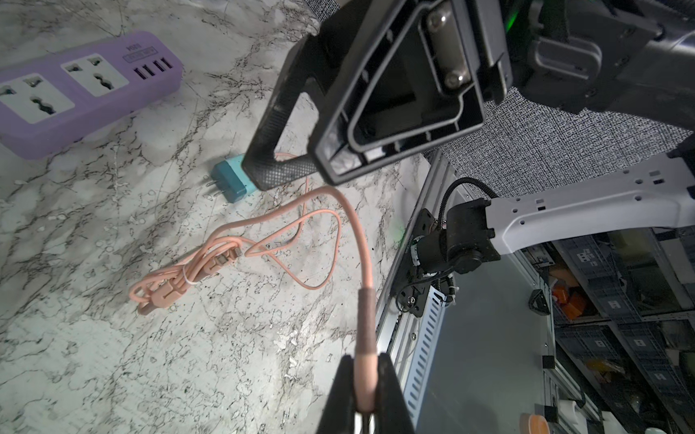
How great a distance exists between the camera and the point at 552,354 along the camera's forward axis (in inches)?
27.02

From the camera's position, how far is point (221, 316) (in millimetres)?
277

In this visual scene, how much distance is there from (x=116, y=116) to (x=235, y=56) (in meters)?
0.178

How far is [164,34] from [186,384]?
0.361 metres

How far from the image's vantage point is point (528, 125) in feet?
1.853

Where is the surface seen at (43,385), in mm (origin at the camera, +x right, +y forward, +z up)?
(-210, 200, -109)

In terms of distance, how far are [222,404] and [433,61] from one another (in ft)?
0.991

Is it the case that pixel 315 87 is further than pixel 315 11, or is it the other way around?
pixel 315 11

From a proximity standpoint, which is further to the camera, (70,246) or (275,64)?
(275,64)

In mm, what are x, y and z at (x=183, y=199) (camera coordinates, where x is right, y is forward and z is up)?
(-169, 290, 17)

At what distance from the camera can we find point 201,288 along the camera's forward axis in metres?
0.274

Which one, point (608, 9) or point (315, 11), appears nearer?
point (608, 9)

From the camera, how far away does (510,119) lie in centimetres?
57.4

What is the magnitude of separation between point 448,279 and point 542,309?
0.403m

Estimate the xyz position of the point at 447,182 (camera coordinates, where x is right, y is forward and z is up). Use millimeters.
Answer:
(243, 644, 77)

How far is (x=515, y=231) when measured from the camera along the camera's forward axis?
0.340 metres

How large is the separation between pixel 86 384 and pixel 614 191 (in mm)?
504

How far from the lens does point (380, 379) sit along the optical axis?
79mm

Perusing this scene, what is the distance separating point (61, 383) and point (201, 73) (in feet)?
1.025

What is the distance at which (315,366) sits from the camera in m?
0.318

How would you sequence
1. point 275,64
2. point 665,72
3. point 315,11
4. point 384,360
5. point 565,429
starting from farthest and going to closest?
point 565,429
point 315,11
point 275,64
point 665,72
point 384,360

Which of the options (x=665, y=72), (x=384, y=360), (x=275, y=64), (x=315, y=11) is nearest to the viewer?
(x=384, y=360)

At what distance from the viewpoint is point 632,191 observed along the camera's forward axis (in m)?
0.269
